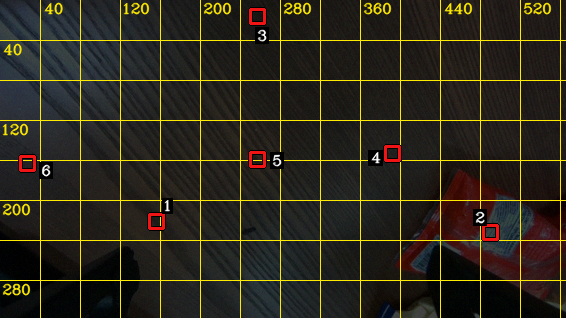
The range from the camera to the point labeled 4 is 22.5 cm.
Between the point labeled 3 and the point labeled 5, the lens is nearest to the point labeled 3.
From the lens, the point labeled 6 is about 21.5 cm away.
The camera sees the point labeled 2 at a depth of 21.6 cm.
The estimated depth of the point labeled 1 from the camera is 24.4 cm.
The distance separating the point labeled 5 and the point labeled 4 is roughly 10.5 cm.
